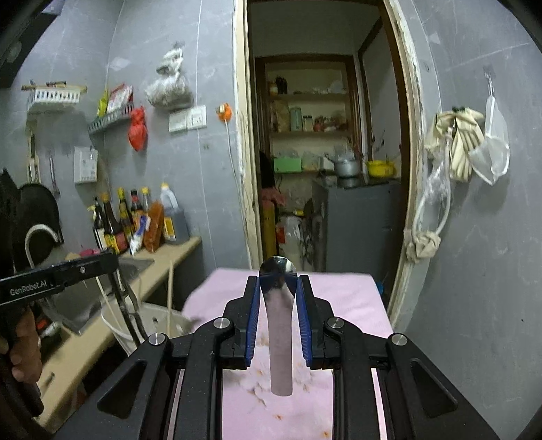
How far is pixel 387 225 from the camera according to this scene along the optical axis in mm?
1170

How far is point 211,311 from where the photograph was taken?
1.436ft

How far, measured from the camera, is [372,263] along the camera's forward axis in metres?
1.254

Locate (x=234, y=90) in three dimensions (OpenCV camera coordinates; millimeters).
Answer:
(-141, -494, 699)

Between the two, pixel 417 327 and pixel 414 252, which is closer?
pixel 414 252

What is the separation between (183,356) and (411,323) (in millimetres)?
1261

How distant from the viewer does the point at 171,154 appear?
79.4cm

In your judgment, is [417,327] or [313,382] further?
[417,327]

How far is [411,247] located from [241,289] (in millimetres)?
666

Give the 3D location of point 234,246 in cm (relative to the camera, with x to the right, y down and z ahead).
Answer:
(-15.2, 11.3, 89.2)

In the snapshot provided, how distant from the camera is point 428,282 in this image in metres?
0.776

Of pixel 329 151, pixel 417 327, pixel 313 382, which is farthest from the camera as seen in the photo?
pixel 329 151

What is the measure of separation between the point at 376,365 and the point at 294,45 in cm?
231.5

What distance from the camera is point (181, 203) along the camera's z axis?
2.807ft

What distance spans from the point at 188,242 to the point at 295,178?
1.448 meters

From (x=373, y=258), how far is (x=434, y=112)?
94.3cm

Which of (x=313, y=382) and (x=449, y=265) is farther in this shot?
(x=449, y=265)

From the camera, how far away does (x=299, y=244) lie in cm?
180.2

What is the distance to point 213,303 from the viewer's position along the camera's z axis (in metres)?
0.464

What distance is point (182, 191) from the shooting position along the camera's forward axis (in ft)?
2.755

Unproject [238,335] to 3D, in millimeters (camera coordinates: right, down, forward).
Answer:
(-13, 45, 74)

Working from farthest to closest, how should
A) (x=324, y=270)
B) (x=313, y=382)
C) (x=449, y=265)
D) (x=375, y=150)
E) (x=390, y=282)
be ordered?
(x=375, y=150), (x=324, y=270), (x=390, y=282), (x=449, y=265), (x=313, y=382)

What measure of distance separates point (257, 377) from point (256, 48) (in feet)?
7.749
